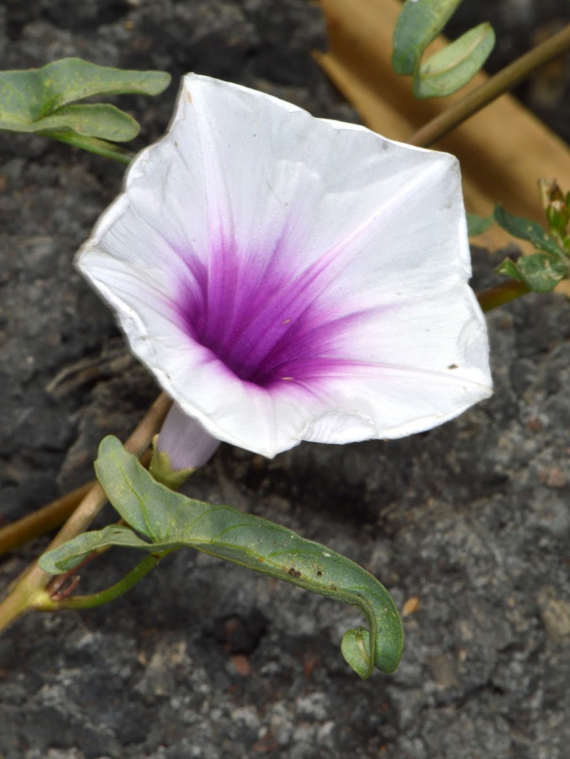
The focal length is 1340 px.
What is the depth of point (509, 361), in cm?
22.4
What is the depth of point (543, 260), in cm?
18.5
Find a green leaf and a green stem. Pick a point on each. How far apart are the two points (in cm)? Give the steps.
Green leaf: at (239, 549), depth ≈ 16.1 cm
Green stem: at (102, 594), depth ≈ 17.4 cm
Gap across the image ≈ 2.0 cm
Depth gap = 17.4 - 16.1 = 1.3 cm
Total distance = √(gap across the image² + depth gap²) = √(2.0² + 1.3²) = 2.4 cm
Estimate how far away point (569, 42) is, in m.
0.200
